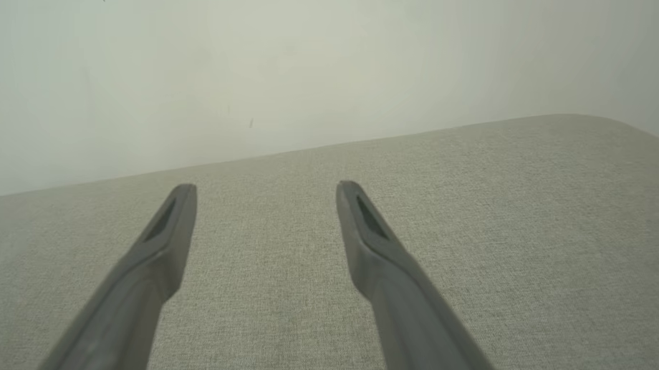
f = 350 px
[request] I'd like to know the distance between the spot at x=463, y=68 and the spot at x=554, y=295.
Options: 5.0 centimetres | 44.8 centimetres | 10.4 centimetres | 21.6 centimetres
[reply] 44.8 centimetres
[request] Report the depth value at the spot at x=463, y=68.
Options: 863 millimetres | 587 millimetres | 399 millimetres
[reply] 587 millimetres
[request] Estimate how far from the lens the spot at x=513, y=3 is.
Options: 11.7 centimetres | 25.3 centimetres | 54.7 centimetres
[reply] 54.7 centimetres
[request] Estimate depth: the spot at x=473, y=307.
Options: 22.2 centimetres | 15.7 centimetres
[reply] 22.2 centimetres
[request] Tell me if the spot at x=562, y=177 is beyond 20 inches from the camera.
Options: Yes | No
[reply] No
